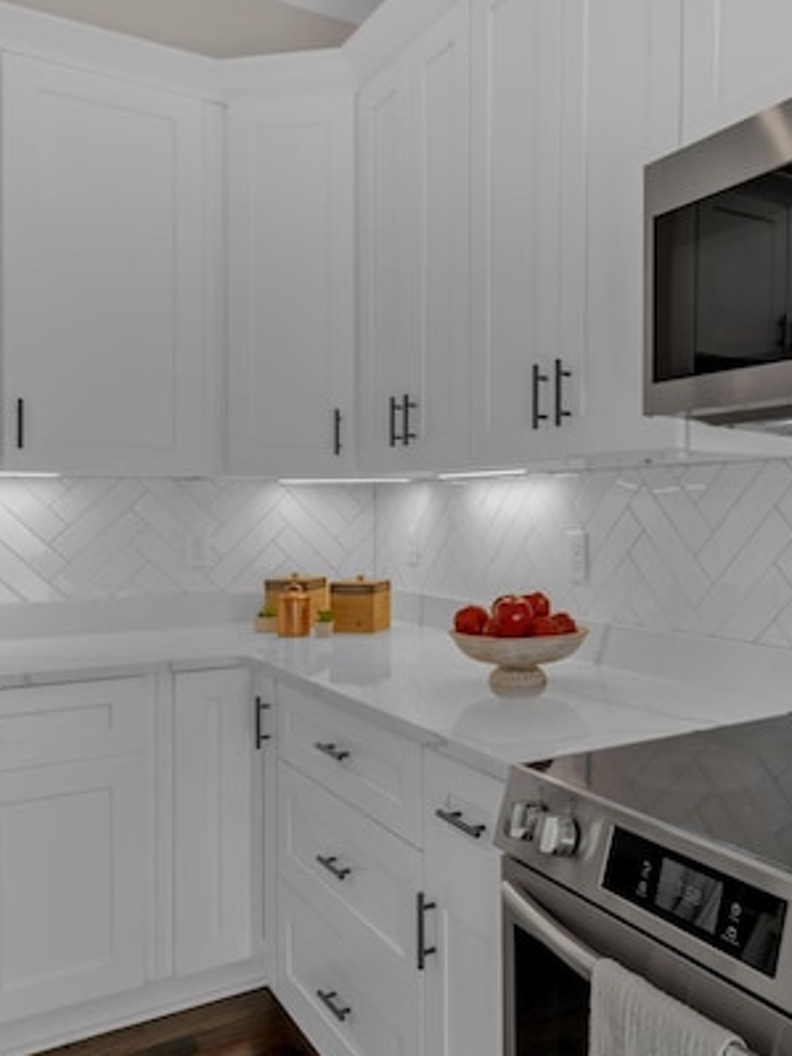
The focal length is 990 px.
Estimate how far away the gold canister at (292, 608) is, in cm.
283.6
